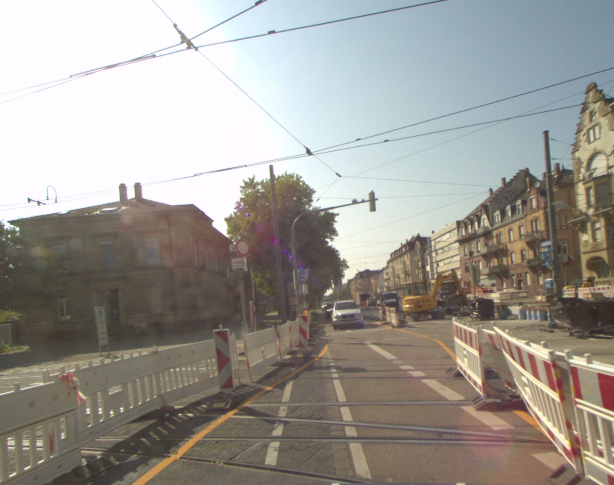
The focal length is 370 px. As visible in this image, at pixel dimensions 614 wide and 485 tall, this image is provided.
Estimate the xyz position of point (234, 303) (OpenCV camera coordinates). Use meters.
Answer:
(-8.61, 7.42, 44.72)

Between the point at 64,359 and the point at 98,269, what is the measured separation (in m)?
13.2

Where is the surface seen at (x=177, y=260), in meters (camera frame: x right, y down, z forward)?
(-10.25, 1.60, 30.73)

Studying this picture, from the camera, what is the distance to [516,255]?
53.5m

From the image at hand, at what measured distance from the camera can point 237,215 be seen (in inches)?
1853

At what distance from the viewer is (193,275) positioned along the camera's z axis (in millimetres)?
31098

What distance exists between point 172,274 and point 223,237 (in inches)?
471

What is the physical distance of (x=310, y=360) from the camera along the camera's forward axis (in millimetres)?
10889

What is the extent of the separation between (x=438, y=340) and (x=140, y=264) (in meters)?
24.7

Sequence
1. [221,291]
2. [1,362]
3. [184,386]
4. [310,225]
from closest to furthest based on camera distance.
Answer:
[184,386], [1,362], [221,291], [310,225]

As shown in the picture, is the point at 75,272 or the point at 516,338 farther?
the point at 75,272

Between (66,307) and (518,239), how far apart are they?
5524 centimetres

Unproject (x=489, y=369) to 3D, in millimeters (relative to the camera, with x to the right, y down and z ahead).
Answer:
(2733, 1887, 5122)

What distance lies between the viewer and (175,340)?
23.7m

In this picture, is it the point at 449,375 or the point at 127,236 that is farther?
the point at 127,236

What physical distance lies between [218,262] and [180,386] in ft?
115

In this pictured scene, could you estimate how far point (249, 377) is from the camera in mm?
9154

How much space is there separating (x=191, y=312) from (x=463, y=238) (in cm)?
5912

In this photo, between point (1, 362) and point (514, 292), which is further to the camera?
point (514, 292)

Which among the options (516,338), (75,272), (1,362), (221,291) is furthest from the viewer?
(221,291)

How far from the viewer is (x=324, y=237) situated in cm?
4317

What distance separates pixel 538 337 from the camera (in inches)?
509

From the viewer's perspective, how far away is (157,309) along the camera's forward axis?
3037 centimetres
